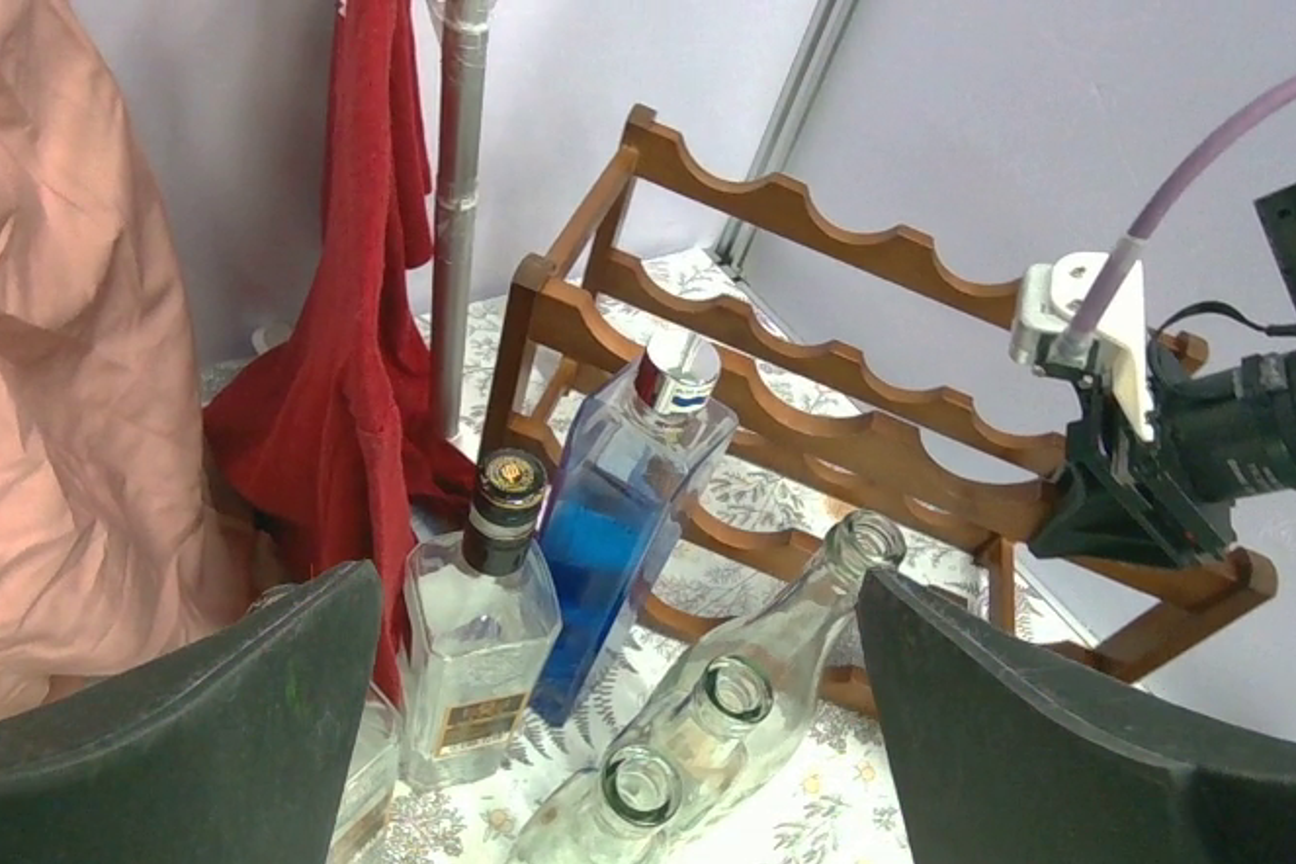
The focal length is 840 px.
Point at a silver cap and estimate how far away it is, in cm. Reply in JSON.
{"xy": [681, 366], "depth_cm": 35.8}
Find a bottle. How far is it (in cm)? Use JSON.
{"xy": [477, 591], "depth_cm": 38.1}
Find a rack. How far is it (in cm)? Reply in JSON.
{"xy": [859, 458], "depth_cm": 46.2}
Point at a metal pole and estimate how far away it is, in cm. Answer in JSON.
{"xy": [456, 59], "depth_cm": 40.8}
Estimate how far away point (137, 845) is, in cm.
7.7
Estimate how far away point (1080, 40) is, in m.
0.664
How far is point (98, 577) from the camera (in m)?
0.381
